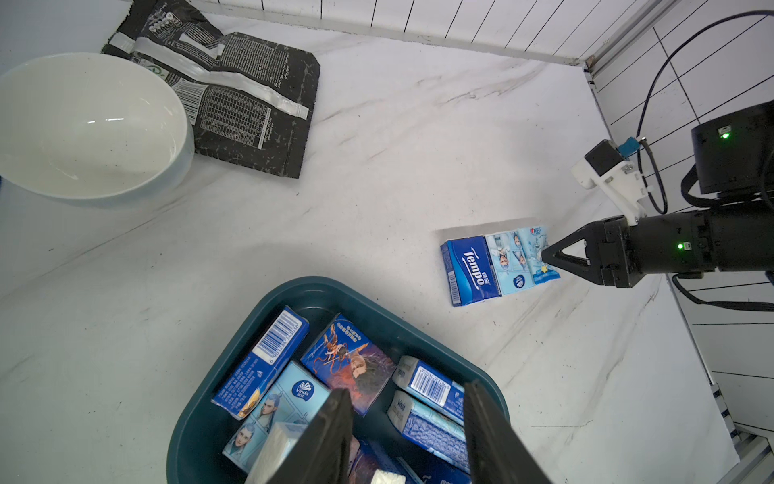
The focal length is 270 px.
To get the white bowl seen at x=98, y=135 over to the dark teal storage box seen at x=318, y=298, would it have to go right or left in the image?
Right.
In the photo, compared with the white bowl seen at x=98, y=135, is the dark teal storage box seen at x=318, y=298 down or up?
Down.
